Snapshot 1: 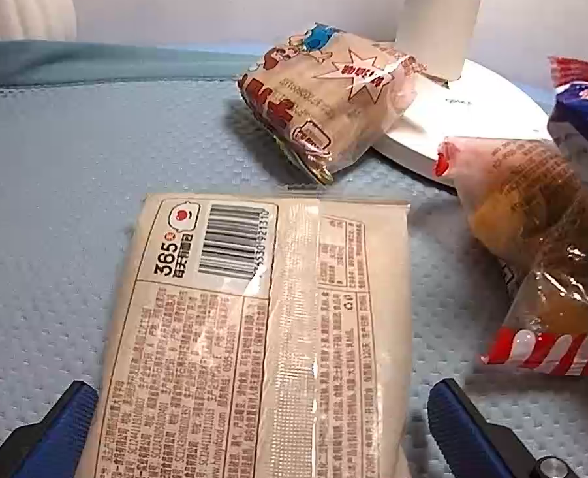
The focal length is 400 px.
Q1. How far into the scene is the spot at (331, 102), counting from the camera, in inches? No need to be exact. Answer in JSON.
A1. {"result_in": 6}

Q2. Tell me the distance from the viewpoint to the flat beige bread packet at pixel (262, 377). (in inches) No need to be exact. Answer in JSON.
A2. {"result_in": 4}

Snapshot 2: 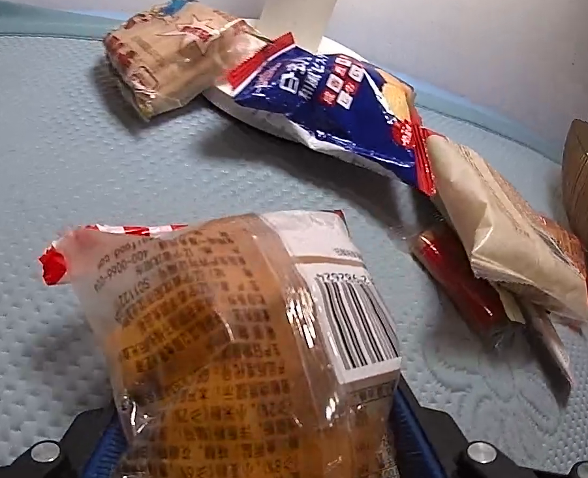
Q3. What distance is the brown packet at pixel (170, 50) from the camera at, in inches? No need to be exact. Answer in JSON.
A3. {"result_in": 7}

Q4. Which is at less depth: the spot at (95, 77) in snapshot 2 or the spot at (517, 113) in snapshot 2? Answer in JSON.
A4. {"result": "spot at (95, 77) in snapshot 2"}

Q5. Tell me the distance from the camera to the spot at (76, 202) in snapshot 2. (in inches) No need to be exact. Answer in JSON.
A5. {"result_in": 6}

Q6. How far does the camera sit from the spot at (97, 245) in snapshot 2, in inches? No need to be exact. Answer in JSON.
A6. {"result_in": 3}

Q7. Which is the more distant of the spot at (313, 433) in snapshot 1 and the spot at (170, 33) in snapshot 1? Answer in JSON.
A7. {"result": "spot at (170, 33) in snapshot 1"}

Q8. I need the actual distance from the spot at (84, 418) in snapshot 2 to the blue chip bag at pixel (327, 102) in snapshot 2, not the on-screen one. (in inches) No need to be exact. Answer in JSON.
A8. {"result_in": 7}

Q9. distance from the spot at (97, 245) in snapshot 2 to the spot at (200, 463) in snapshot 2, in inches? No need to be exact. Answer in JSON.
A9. {"result_in": 2}

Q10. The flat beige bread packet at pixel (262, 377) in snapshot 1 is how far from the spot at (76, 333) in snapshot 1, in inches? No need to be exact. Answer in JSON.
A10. {"result_in": 3}

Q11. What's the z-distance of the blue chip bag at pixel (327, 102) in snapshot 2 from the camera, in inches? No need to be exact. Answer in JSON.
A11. {"result_in": 7}

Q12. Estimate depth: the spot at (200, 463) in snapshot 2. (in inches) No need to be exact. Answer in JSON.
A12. {"result_in": 3}

